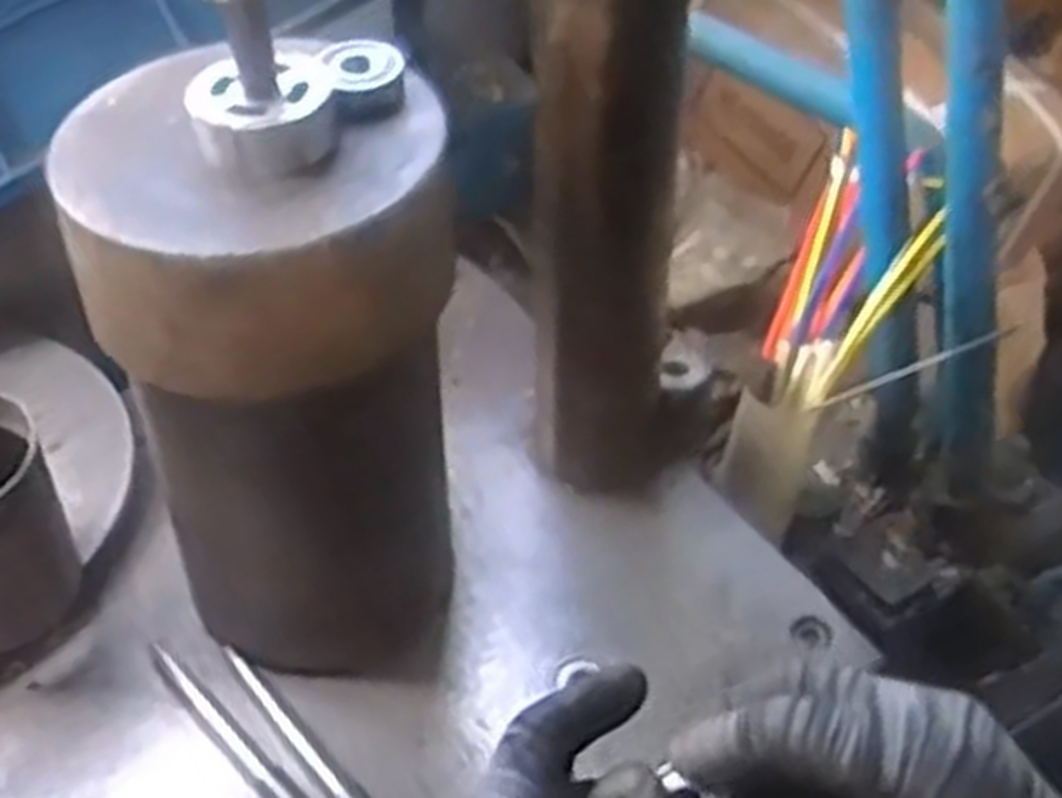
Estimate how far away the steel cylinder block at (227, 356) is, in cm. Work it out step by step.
Edge pixels: (223, 46), (223, 642)
True size ≈ 25.6 cm
Apparent size = 642 − 46 = 596 px
Focal length ≈ 1370 px
Distance = focal length × true size ÷ apparent size = 1370 × 25.6 ÷ 596 = 58.8 cm
